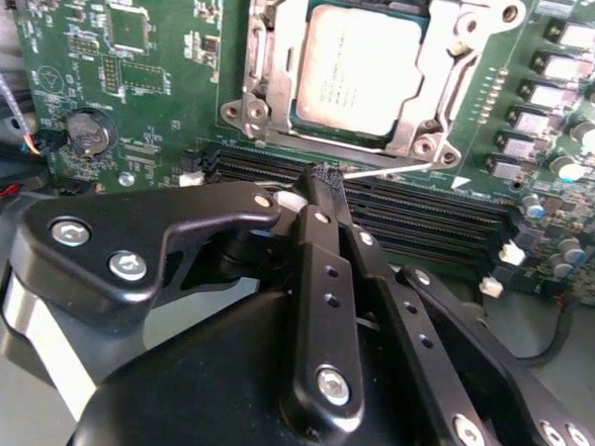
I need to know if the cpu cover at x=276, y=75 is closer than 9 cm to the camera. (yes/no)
no
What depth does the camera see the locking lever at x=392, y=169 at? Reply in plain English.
The depth of the locking lever at x=392, y=169 is 17.4 cm.
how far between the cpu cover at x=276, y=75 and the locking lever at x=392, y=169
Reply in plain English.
As the crow flies, the cpu cover at x=276, y=75 to the locking lever at x=392, y=169 is 6.3 cm.
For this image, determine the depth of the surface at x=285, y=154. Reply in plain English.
The estimated depth of the surface at x=285, y=154 from the camera is 17.7 cm.
